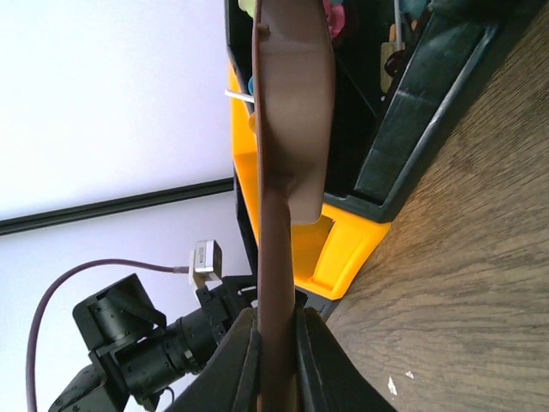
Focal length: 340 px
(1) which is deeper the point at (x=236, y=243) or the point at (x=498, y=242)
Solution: the point at (x=236, y=243)
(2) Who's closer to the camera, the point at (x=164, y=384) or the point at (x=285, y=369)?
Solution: the point at (x=285, y=369)
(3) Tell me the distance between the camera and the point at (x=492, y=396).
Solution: roughly 169 mm
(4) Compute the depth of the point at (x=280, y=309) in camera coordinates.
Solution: roughly 83 mm
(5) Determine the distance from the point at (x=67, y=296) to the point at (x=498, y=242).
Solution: roughly 888 mm
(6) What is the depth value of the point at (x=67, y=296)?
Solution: roughly 784 mm
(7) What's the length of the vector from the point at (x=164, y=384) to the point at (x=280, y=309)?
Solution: roughly 343 mm
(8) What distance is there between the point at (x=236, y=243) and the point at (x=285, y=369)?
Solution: roughly 815 mm
